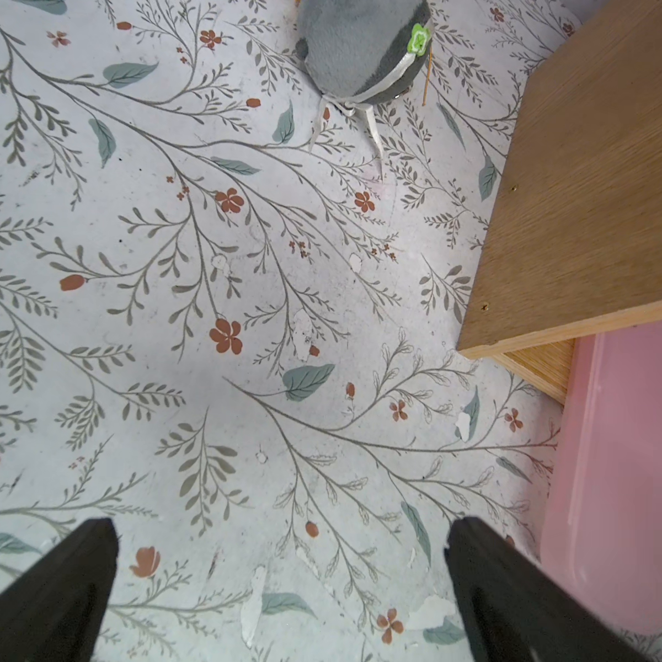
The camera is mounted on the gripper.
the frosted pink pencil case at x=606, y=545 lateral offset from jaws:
0.175 m right
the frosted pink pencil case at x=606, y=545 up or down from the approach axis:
down
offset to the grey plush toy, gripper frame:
0.039 m right; 0.126 m up; 0.180 m forward
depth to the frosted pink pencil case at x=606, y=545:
0.206 m
